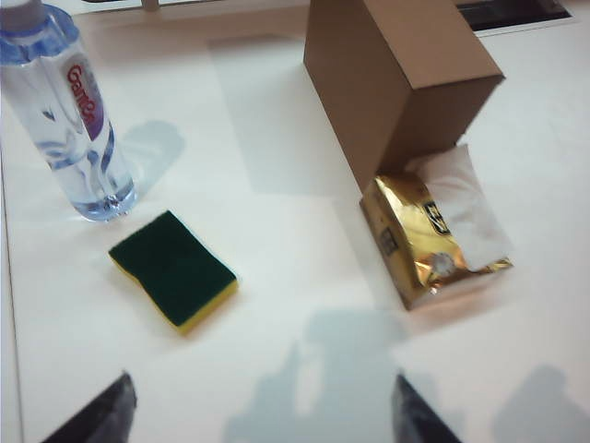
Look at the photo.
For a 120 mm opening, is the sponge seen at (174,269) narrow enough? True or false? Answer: true
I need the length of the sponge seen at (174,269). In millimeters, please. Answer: 104 mm
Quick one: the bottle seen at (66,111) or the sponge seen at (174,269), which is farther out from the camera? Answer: the sponge
